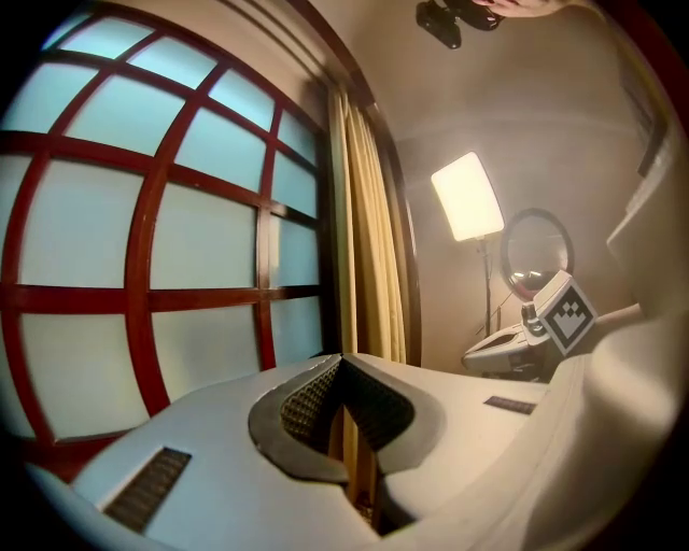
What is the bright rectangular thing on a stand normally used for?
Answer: Lighting up the room
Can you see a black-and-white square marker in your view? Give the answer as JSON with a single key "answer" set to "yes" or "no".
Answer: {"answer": "yes"}
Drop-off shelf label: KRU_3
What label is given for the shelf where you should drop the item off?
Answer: KRU_3
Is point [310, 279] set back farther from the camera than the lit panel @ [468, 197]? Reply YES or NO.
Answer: NO
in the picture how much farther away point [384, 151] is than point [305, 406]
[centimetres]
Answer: 83.1 cm
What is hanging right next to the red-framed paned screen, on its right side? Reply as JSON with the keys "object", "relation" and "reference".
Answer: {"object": "yellowish curtain", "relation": "next to", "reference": "red-framed paned screen"}
